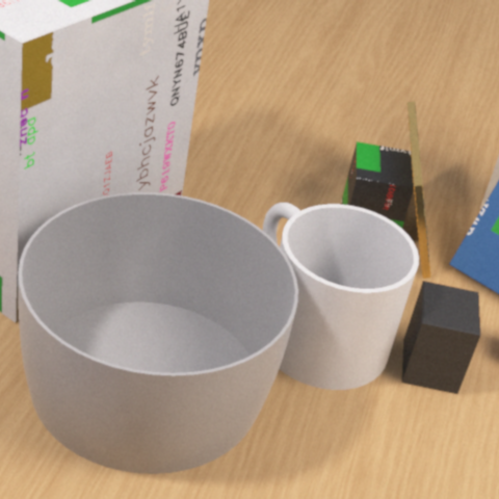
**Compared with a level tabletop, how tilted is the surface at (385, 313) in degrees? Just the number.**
90

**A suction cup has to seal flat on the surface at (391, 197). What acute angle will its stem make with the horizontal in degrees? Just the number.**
0

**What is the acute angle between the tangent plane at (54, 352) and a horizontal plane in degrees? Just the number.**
89

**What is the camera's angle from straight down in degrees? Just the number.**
52

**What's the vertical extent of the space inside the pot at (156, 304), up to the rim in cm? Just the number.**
8

